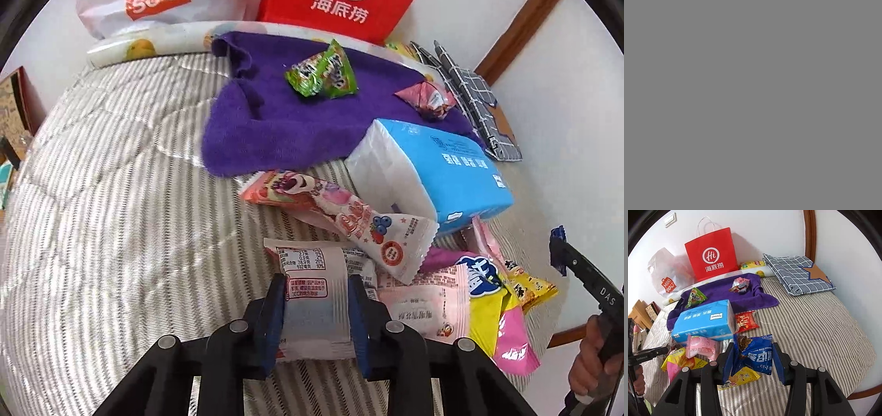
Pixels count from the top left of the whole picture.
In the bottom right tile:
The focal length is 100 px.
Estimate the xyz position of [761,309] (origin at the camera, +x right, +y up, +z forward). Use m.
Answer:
(0.023, 0.029, 0.276)

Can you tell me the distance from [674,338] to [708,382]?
204 mm

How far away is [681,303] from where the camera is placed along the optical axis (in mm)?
335

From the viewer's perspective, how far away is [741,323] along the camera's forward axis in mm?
221

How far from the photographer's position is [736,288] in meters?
0.296

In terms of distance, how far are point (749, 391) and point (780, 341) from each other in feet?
0.393

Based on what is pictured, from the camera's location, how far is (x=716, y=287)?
0.400 meters

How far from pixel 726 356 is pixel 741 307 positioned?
19.3cm

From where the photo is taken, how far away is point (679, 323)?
0.622ft

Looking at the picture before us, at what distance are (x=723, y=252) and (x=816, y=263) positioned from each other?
0.557 meters

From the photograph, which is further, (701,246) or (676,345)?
(701,246)

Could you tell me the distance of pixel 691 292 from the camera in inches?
11.71

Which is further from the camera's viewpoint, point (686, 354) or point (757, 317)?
point (757, 317)

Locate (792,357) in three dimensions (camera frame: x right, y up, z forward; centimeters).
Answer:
(7.6, -7.4, 17.1)

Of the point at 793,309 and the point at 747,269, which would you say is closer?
the point at 793,309

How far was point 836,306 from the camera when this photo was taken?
0.823ft

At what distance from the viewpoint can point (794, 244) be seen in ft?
1.416
